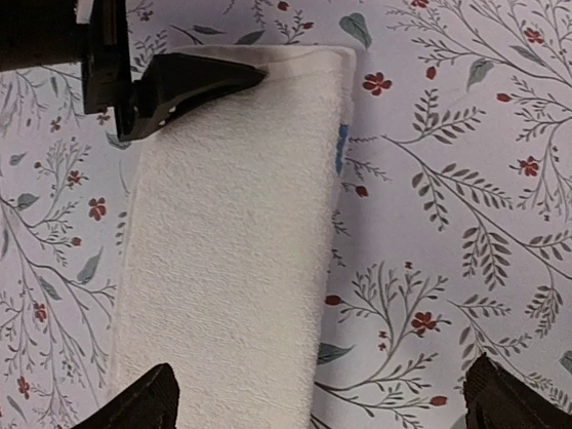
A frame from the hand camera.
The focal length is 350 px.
- How far left or right of the fingertips is the towel at 220,296 in cm?
- 5.5 centimetres to the left
- The towel at 220,296: still ahead of the fingertips after they advance 5 centimetres in the direction they face?
- yes
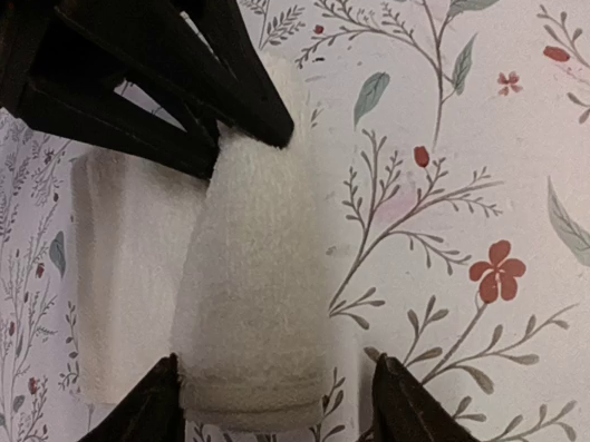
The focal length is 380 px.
- How far left or right of the fingertips is the cream-white towel at 250,336 in cm?
- 0.8 centimetres to the left
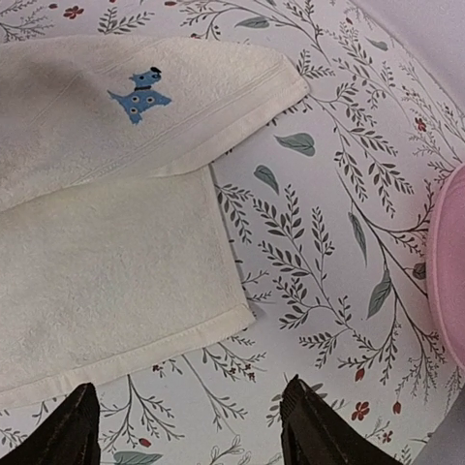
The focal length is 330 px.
- How far left or right of the fingertips is the towel at 100,278 in cm?
- 5.5 centimetres to the left
